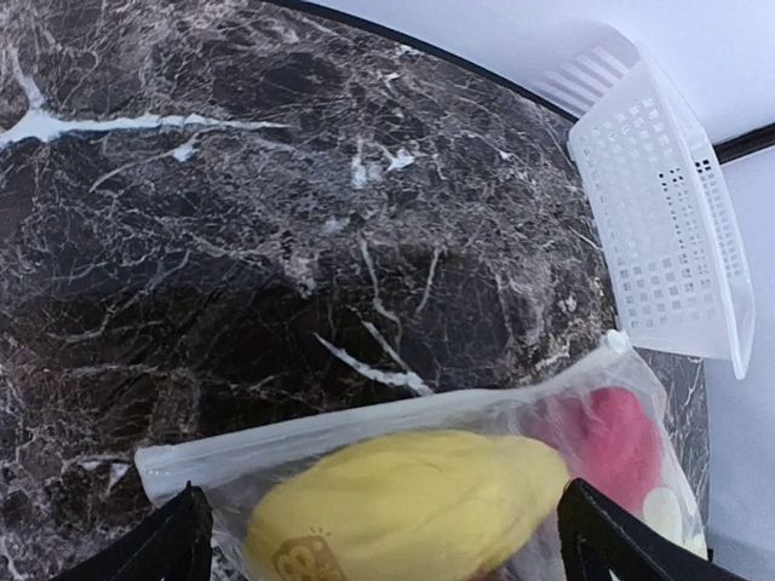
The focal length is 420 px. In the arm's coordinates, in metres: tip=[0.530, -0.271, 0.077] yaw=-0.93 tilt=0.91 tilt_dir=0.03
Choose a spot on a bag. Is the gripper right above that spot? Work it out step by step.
Bag: at (437, 487)
Spot straight below the gripper: (373, 508)
Error right in the picture ≈ 0.021 m
Error up in the picture ≈ 0.003 m
Picture right, in the arm's axes = (cos(yaw), sin(yaw)) = (cos(-0.93), sin(-0.93)) = (0.598, -0.802)
Picture up, in the arm's axes = (-sin(yaw), cos(yaw)) = (0.802, 0.598)
Move = error right × picture right + error up × picture up = 0.021 × (0.598, -0.802) + 0.003 × (0.802, 0.598) = (0.015, -0.015) m
Goal = tip + move = (0.530, -0.271) + (0.015, -0.015) = (0.545, -0.286) m
Length of the move = √(0.015² + (-0.015)²) = 0.021 m
Lined up (within 0.02 m)? 0.021 ≥ 0.02, so no
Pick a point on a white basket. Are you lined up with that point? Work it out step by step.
White basket: at (642, 150)
Spot straight below the gripper: (373, 508)
Error right in the picture ≈ 0.218 m
Error up in the picture ≈ 0.192 m
Picture right, in the arm's axes = (cos(yaw), sin(yaw)) = (cos(-0.93), sin(-0.93)) = (0.598, -0.802)
Picture up, in the arm's axes = (-sin(yaw), cos(yaw)) = (0.802, 0.598)
Move = error right × picture right + error up × picture up = 0.218 × (0.598, -0.802) + 0.192 × (0.802, 0.598) = (0.284, -0.060) m
Goal = tip + move = (0.530, -0.271) + (0.284, -0.060) = (0.814, -0.331) m
Length of the move = √(0.284² + (-0.060)²) = 0.290 m
Lined up (within 0.02 m)? 0.290 ≥ 0.02, so no
